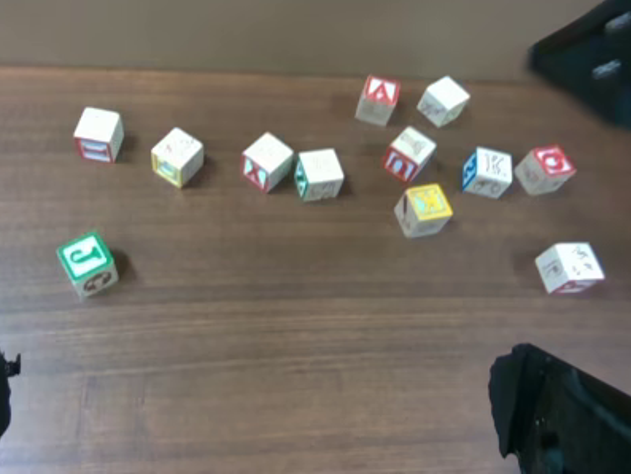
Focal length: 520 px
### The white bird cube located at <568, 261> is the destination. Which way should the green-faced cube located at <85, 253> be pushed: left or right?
Right

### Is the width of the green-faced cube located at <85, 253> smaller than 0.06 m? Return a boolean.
True

